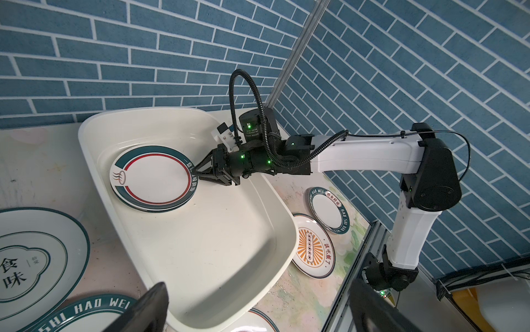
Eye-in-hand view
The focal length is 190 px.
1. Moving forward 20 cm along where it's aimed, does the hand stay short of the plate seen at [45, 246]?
no
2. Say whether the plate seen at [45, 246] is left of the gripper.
yes
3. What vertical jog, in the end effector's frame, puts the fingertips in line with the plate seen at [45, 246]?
down by 13.5 cm
